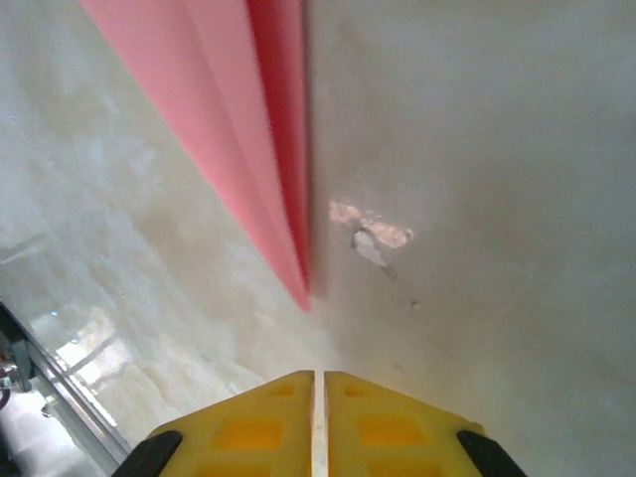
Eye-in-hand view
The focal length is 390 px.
- Say the depth of the pink sheet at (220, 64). [m] A rough figure will do. Leave out the unit.
= 0.08
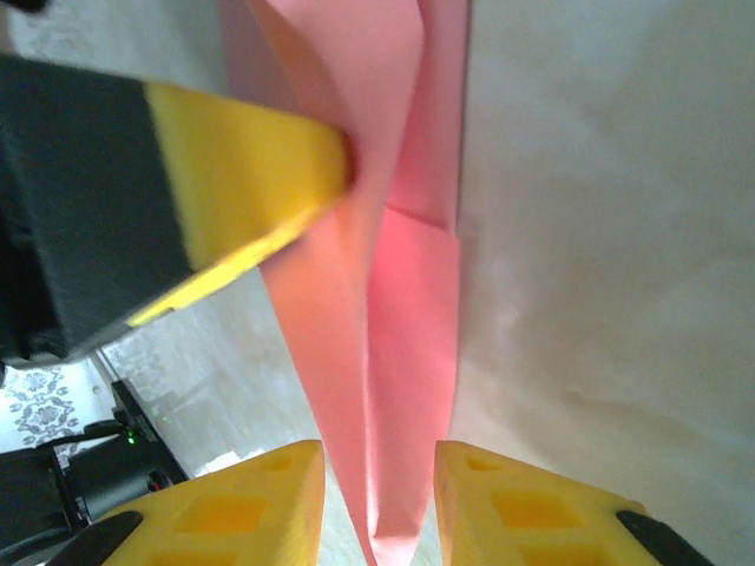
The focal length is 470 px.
- Say the depth of the pink sheet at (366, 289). [m] A rough figure will do. Leave out the unit.
= 0.12
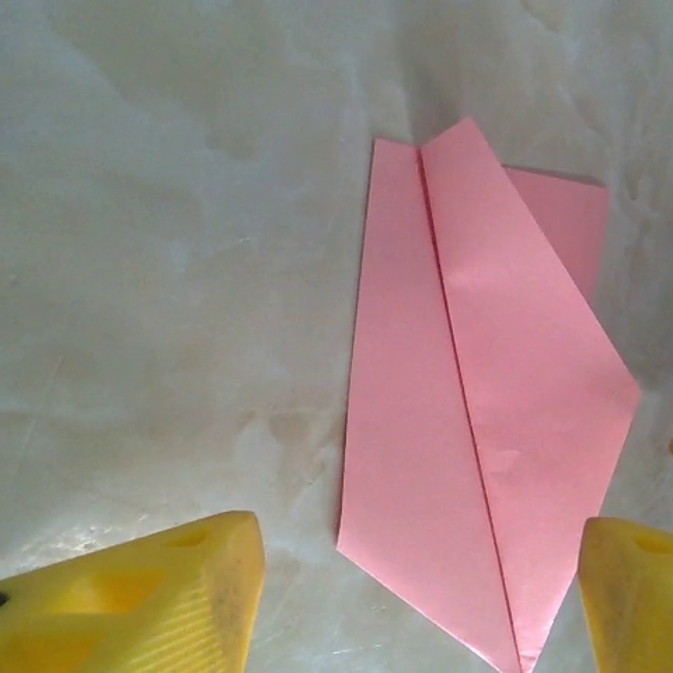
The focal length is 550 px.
- Say the depth of the paper at (492, 396). [m] A rough figure will do. Leave out the unit.
= 0.16
